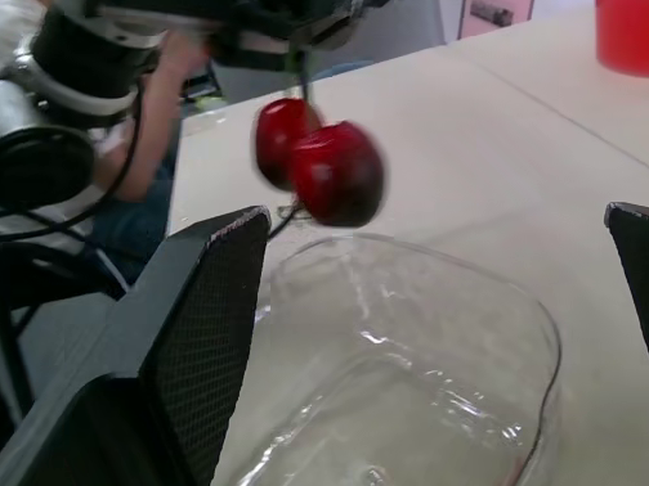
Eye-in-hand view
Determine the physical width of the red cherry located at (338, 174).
0.026 m
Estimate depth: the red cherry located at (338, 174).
0.137 m
